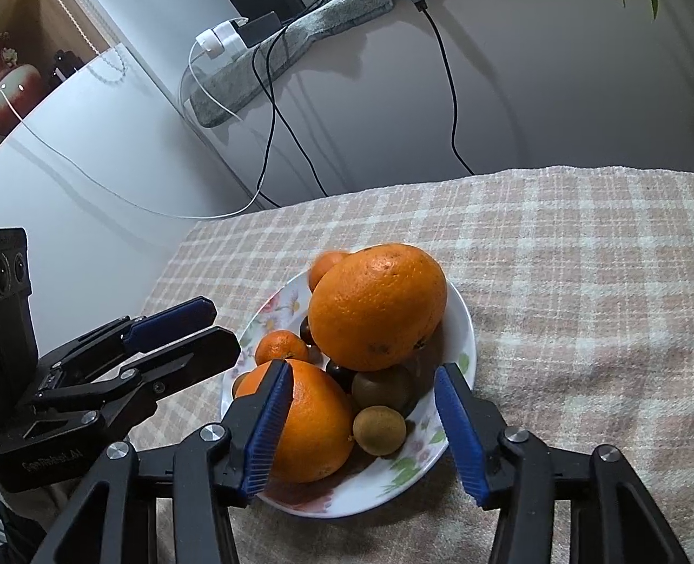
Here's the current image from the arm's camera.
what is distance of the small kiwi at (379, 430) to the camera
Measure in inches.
5.8 inches, roughly.
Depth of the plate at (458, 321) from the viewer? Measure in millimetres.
Roughly 173 millimetres.
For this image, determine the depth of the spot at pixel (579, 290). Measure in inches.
Maybe 6.7 inches.
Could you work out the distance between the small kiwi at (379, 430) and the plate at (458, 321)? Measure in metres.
Estimated: 0.071 metres.
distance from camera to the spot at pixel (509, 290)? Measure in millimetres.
The depth is 198 millimetres.
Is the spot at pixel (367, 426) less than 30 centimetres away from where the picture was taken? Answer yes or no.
Yes
